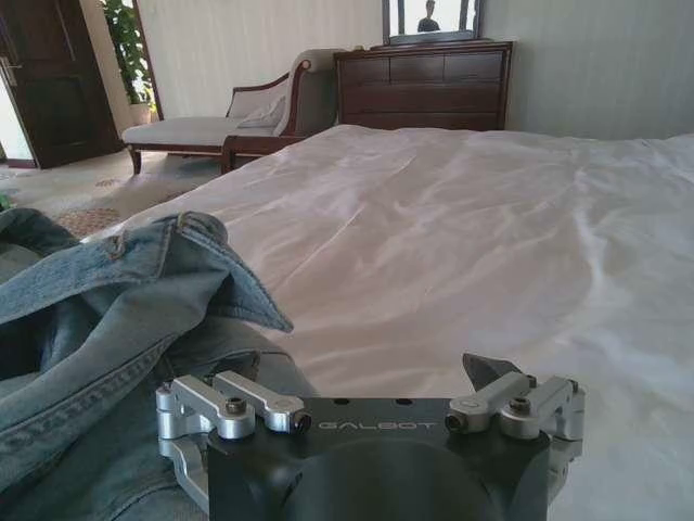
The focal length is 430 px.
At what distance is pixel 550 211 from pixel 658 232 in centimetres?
16.8

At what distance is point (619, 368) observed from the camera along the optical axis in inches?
15.24

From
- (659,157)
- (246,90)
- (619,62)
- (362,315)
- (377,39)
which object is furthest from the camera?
(246,90)

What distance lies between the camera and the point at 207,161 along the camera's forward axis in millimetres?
4110

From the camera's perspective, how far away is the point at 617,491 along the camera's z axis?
0.930 ft

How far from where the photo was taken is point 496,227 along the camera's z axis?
0.678 meters

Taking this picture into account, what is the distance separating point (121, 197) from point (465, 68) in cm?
265.5

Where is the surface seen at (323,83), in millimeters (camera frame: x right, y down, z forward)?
(-133, -1350, 3181)

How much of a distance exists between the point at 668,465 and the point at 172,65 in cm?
473.5

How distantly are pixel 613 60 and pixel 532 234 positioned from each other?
9.740 ft

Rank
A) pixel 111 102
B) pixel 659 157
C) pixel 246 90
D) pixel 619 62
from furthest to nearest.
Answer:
pixel 111 102 → pixel 246 90 → pixel 619 62 → pixel 659 157

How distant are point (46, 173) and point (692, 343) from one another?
5069 millimetres

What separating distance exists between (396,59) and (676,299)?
108.30 inches

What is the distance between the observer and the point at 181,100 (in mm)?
4258

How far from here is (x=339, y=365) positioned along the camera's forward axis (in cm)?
41.7

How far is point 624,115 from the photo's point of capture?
115.63 inches

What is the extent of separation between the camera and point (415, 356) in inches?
16.70

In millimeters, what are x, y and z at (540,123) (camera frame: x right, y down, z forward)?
(1487, -1042, 3149)

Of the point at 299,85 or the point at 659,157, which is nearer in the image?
the point at 659,157

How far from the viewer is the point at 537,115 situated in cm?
313.4

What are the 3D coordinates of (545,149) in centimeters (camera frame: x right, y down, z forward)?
(57.7, -32.0, 119.0)

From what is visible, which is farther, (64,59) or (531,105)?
(64,59)

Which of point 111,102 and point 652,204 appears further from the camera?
point 111,102
